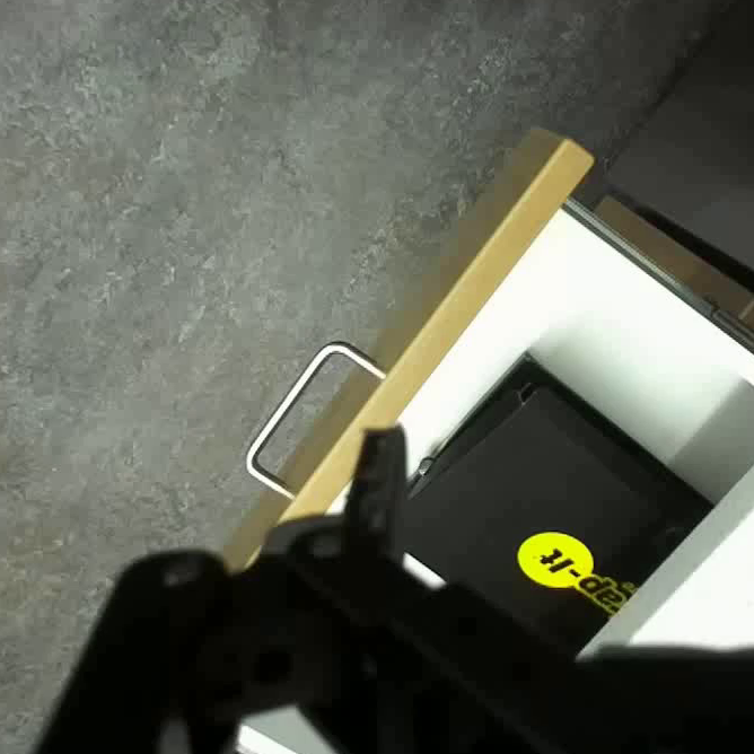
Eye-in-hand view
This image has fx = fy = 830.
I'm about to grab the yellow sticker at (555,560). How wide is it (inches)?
1.9in
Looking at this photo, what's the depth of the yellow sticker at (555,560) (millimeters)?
542mm
